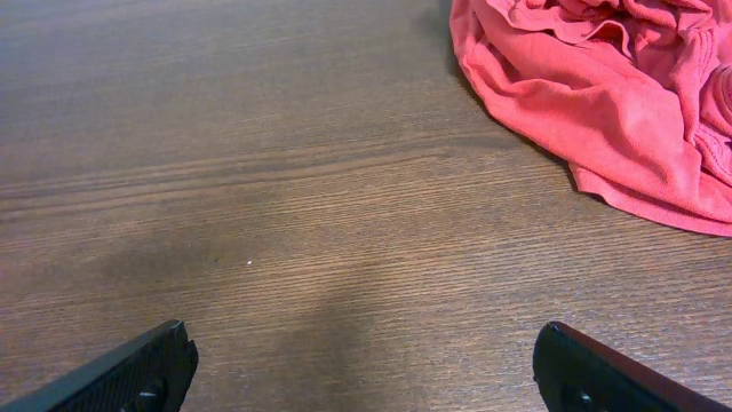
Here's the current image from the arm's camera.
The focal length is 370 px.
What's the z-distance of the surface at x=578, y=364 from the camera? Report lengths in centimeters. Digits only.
7.7
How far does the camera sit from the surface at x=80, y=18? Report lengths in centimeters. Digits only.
42.5
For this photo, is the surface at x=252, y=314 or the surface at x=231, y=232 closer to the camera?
surface at x=252, y=314
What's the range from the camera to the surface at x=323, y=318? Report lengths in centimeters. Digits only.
20.0
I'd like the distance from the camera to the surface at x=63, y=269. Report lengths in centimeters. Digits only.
23.3
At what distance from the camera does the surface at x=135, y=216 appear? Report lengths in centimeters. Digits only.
25.2
